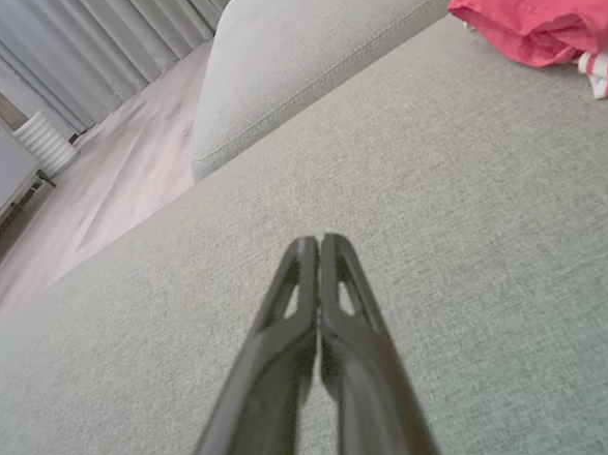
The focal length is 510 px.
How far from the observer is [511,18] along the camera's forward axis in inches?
9.98

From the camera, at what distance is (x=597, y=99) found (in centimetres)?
21.3

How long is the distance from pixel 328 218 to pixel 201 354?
93 millimetres

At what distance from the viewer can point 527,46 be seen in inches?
10.21

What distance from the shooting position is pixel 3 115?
10.475ft

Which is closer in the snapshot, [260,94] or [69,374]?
[69,374]

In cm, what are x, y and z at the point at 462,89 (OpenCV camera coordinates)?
(8.8, -7.7, 28.1)

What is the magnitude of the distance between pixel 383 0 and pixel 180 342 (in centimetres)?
49.4

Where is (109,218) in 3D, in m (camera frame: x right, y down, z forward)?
(-0.741, -0.035, 1.955)

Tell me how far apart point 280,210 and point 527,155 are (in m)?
0.144

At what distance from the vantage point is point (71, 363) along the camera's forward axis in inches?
13.15

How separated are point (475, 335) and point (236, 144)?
500 mm

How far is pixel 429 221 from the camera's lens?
22.1 cm

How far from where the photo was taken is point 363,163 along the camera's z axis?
287mm

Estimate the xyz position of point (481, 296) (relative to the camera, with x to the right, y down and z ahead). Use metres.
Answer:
(0.063, 0.025, 0.182)

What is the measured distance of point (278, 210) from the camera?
30.7 cm

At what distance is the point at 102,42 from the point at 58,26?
0.308 m

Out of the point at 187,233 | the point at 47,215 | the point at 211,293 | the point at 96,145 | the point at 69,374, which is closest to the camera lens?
the point at 211,293

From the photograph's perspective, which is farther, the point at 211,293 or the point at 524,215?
the point at 211,293

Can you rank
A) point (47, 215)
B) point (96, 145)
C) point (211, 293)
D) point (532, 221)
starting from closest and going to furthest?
1. point (532, 221)
2. point (211, 293)
3. point (47, 215)
4. point (96, 145)

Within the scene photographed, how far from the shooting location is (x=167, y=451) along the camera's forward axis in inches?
8.83

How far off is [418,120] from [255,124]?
36.8 centimetres

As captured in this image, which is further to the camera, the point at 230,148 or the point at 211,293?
the point at 230,148
